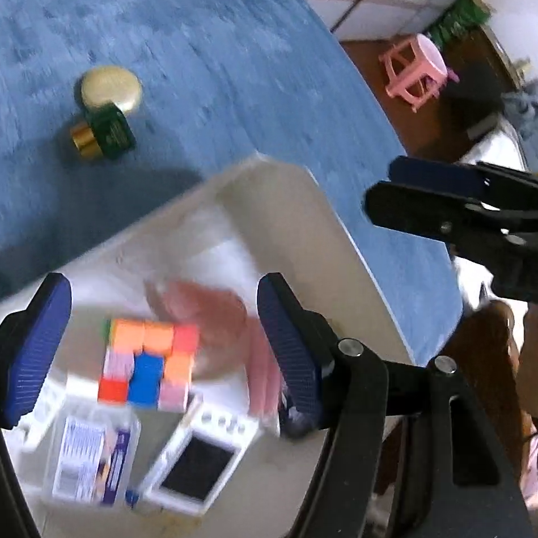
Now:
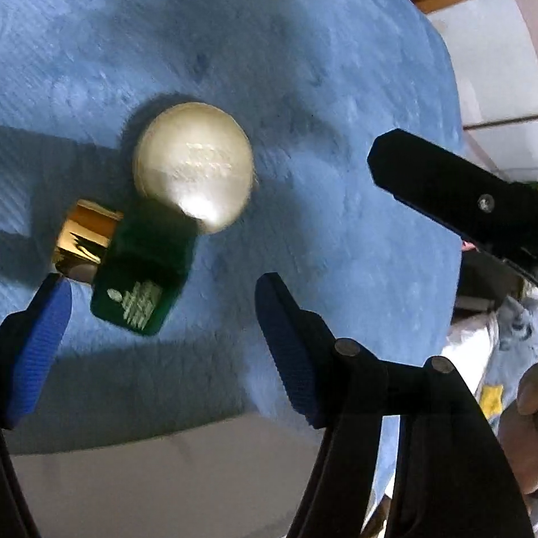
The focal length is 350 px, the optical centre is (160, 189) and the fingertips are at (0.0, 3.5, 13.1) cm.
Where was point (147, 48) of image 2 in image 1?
[66, 62]
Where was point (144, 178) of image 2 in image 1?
[90, 106]
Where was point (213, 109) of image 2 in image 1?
[106, 68]
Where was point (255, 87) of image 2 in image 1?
[123, 50]
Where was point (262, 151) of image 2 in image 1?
[141, 73]
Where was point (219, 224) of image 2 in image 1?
[132, 108]
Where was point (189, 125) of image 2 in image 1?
[98, 78]
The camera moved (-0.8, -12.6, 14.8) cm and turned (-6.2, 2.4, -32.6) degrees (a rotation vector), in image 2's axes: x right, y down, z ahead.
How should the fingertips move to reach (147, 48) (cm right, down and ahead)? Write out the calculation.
Same point in image 1: (66, 62)
Lens distortion: too large to triangulate
Depth by eye ≈ 15.2 cm
Right of the camera ≈ -0.6 cm
Down from the camera ≈ -6.5 cm
Offset = (right, down, depth) − fingertips = (-0.6, -6.5, 15.2) − (0.0, 3.5, 13.1) = (-0.6, -10.0, 2.1) cm
Is that point where the fingertips would close? no
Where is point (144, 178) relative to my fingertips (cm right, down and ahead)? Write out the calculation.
Same point in image 1: (90, 106)
Lens distortion: small
With the camera's turn undone = (90, 106) rotated by (6.2, -2.4, 32.6) degrees = (142, 36)
Disparity in y = 36 − 178 = -142 px
Pixels from centre = 36 − 189 = -153 px
Depth = (focal length × move down − pixels from centre × move ahead) / disparity = (350 × (-12.6) − (-153) × 14.8) / (-142) = (-4410 − (-2264.4)) / (-142) = -2145.6 / (-142) = 15.1 cm
Right of the camera = (x − centre x) × depth / focal length = (144 − 160) × 15.1 / 350 = -0.7 cm
Down from the camera = (y − centre y) × depth / focal length = (178 − 189) × 15.1 / 350 = -0.5 cm
Offset = (right, down, depth) − fingertips = (-0.7, -0.5, 15.1) − (0.0, 3.5, 13.1) = (-0.7, -4.0, 2.0) cm
Is that point where the fingertips would close? no
